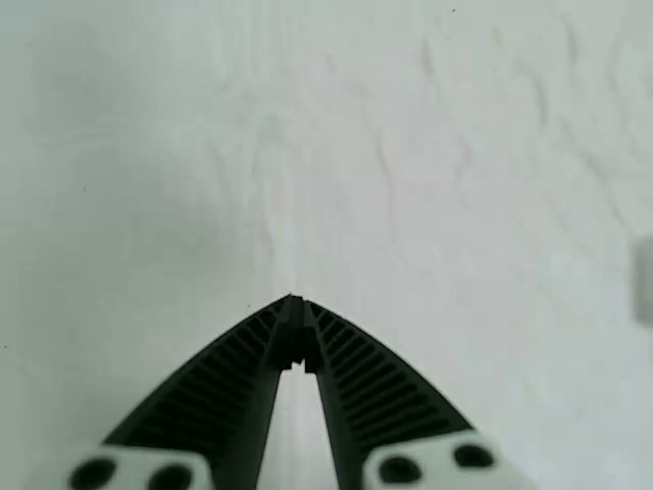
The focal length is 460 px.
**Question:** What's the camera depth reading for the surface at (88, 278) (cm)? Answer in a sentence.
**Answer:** Along the camera's viewing axis, the surface at (88, 278) is 21.7 cm out.

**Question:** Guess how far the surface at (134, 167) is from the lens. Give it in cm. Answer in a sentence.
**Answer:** Relative to the camera, the surface at (134, 167) sits at a depth of 21.1 cm.

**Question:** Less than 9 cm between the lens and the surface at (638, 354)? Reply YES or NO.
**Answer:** NO

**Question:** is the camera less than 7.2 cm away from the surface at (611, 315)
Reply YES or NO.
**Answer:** NO

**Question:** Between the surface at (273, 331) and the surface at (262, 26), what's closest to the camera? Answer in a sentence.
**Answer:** In this photo, of the surface at (273, 331) and the surface at (262, 26), the one closer to the camera is the surface at (273, 331).

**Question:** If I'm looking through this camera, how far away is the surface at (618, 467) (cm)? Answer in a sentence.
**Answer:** From the viewpoint of this photo, the surface at (618, 467) is 17.7 cm away.

